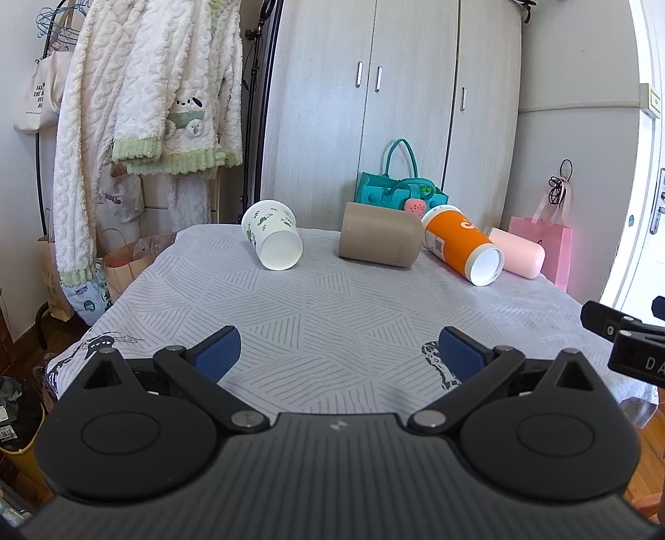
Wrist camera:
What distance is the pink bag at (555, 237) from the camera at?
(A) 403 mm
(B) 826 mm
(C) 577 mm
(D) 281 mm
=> (B)
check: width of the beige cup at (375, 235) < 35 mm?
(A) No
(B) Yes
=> (A)
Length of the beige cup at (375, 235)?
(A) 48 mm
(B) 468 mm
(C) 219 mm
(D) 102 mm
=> (D)
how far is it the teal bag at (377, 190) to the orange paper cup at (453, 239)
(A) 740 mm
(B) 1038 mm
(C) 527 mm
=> (C)
